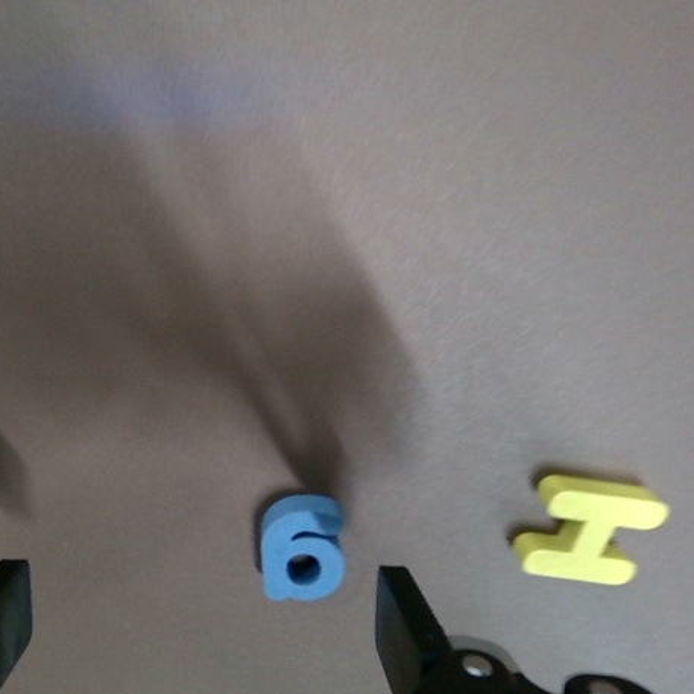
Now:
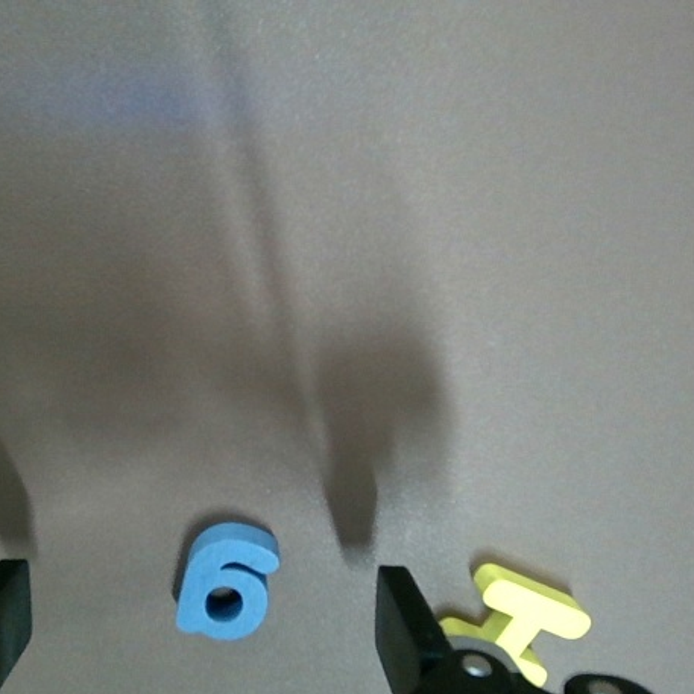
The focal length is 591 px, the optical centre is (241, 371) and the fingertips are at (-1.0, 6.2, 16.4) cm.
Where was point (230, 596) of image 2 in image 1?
[307, 561]
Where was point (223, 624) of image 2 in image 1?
[309, 587]
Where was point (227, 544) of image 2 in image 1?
[290, 517]
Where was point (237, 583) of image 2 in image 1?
[310, 549]
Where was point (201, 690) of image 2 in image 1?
[307, 644]
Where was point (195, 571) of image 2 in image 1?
[269, 547]
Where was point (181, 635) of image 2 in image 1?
[273, 602]
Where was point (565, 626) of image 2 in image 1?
[641, 518]
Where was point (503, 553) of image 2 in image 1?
[563, 462]
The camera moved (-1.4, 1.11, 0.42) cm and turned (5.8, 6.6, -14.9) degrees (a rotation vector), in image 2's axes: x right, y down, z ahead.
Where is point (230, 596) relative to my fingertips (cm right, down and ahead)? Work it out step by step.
Match in image 1: (307, 561)
Lens distortion: small
Corrected for the turn = (307, 561) rotated by (-5.8, -6.6, 14.9) degrees = (180, 631)
Shift in x = 180 − 230 = -50 px
Pixels from centre = 180 − 241 = -61 px
Depth = (focal length × move right − pixels from centre × move ahead) / shift = (591 × (-1.4) − (-61) × 0.42) / (-50) = (-827.4 − (-25.62)) / (-50) = -801.78 / (-50) = 16.0 cm
Right of the camera = (x − centre x) × depth / focal length = (230 − 241) × 16.0 / 591 = -0.3 cm
Down from the camera = (y − centre y) × depth / focal length = (596 − 371) × 16.0 / 591 = 6.1 cm
From the fingertips = (right, down, depth) − fingertips = (-0.3, 6.1, 16.0) − (-1.0, 6.2, 16.4) = (0.7, -0.1, -0.4) cm
Between the fingers? yes
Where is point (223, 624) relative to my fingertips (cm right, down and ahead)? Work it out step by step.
Match in image 1: (309, 587)
Lens distortion: small
Corrected for the turn = (309, 587) rotated by (-5.8, -6.6, 14.9) degrees = (175, 659)
Shift in x = 175 − 223 = -48 px
Pixels from centre = 175 − 241 = -66 px
Depth = (focal length × move right − pixels from centre × move ahead) / shift = (591 × (-1.4) − (-66) × 0.42) / (-48) = (-827.4 − (-27.72)) / (-48) = -799.68 / (-48) = 16.7 cm
Right of the camera = (x − centre x) × depth / focal length = (223 − 241) × 16.7 / 591 = -0.5 cm
Down from the camera = (y − centre y) × depth / focal length = (624 − 371) × 16.7 / 591 = 7.1 cm
From the fingertips = (right, down, depth) − fingertips = (-0.5, 7.1, 16.7) − (-1.0, 6.2, 16.4) = (0.5, 0.9, 0.3) cm
Between the fingers? yes
